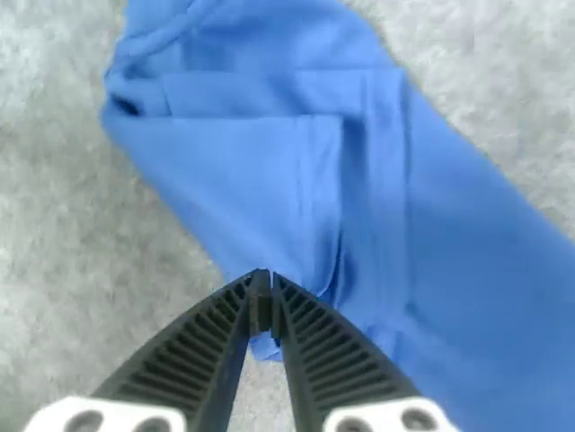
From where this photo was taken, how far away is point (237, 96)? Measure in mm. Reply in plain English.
From where the picture was taken, point (237, 96) is about 155 mm away.
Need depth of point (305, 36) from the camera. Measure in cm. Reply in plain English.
Point (305, 36) sits 16.9 cm from the camera.
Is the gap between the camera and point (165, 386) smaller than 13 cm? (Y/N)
Y
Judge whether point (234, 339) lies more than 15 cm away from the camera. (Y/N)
N
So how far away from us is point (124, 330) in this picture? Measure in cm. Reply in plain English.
The camera is separated from point (124, 330) by 19.9 cm.
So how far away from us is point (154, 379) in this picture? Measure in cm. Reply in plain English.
In this image, the depth of point (154, 379) is roughly 8.0 cm.
